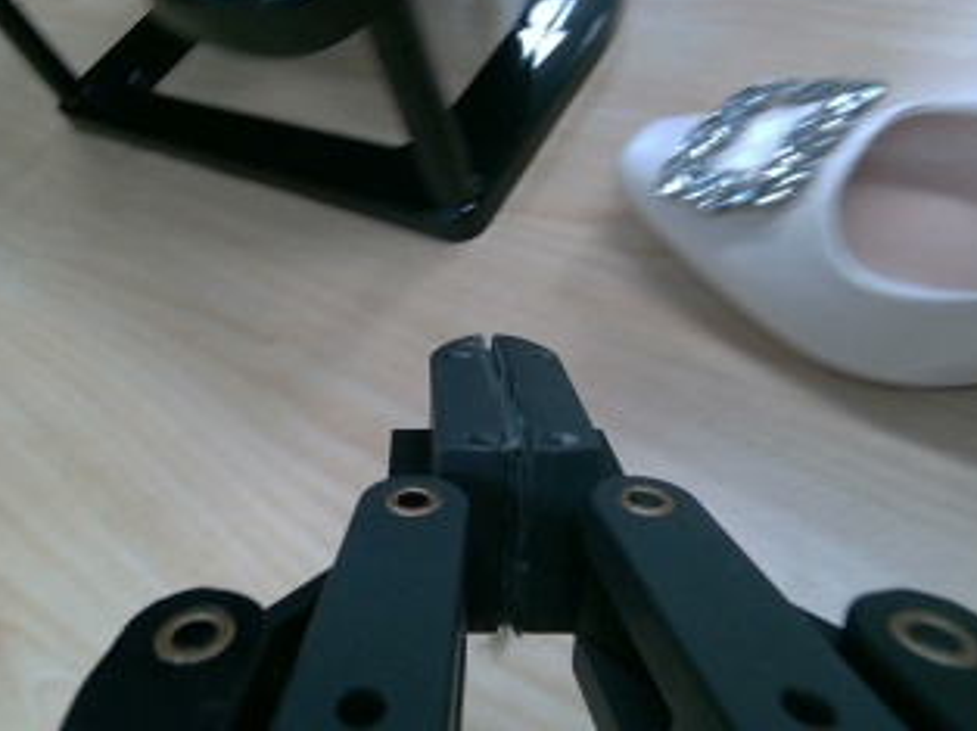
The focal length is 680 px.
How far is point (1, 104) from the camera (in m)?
0.41
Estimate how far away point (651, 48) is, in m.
0.27
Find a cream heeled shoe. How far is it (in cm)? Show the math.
Location: (888, 225)
Endpoints: (857, 82), (857, 374)
Apparent span = 374 − 82 = 292 px
Actual span ≈ 7.7 cm
Depth = focal length × actual span ÷ apparent span = 680 × 7.7 ÷ 292 = 17.9 cm
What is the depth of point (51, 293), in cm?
29.9
